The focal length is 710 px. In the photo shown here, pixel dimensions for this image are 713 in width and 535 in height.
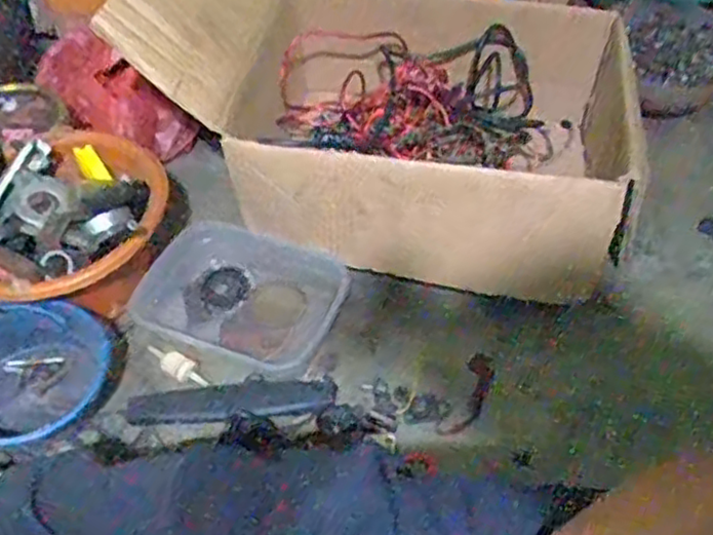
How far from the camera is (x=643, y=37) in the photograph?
106.5 centimetres

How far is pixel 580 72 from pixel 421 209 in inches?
20.83

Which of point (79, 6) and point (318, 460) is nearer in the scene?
point (318, 460)

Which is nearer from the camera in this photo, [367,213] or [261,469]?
[261,469]

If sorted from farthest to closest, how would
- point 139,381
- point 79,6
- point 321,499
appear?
point 79,6, point 139,381, point 321,499

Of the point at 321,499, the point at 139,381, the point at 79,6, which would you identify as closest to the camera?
the point at 321,499

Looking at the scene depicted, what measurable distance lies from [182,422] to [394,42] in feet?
2.027

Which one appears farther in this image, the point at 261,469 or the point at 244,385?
the point at 244,385

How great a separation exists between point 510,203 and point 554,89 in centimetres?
53.7

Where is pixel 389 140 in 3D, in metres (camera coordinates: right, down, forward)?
(0.047, -0.181, 1.010)

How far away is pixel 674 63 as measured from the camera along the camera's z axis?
3.699ft

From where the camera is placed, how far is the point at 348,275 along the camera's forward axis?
958 millimetres

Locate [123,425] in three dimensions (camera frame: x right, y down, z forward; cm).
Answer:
(-27.3, 18.6, 86.4)

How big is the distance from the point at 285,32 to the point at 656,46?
59.1 centimetres

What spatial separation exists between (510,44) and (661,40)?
0.246m

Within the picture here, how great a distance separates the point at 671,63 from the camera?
1.133 m

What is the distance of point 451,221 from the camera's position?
0.909 metres

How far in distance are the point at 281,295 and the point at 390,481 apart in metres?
0.291

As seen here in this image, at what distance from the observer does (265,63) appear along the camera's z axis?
1.001 meters

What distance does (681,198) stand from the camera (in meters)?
1.032

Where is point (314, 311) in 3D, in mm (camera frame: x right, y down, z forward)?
(-57, 60, 980)

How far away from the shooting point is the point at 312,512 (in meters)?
0.791

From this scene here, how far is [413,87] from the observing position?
3.379 ft
